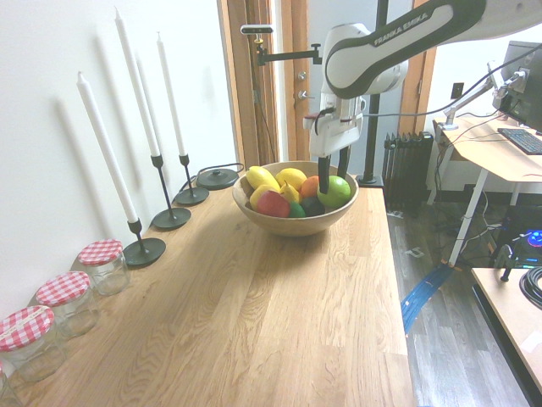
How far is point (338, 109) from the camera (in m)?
0.700
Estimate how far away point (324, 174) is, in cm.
75.4
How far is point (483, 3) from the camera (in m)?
0.436
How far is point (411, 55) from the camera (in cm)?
50.5
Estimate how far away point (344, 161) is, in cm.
82.0
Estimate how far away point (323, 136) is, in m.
0.679
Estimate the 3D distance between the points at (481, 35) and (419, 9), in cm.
9.4
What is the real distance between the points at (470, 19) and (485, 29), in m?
0.033
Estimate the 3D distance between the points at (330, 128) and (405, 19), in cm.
24.3
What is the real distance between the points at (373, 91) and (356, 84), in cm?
5.8
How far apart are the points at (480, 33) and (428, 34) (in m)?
0.069
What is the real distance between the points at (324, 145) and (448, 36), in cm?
28.2
